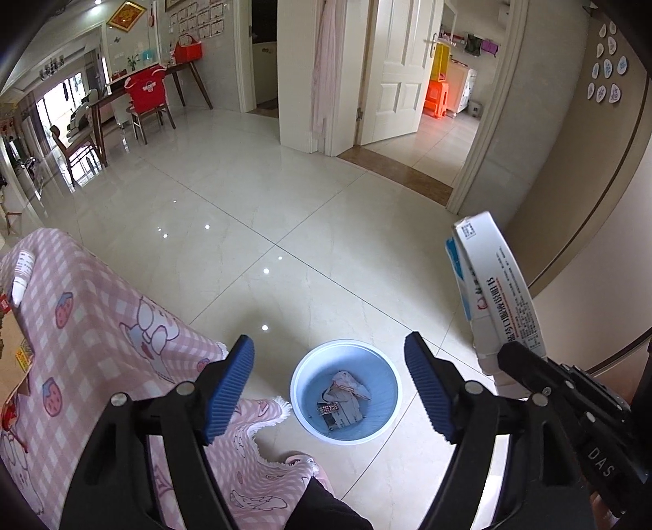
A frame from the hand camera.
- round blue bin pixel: (383, 391)
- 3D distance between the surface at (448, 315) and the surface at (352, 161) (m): 1.11
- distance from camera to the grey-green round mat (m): Not found.
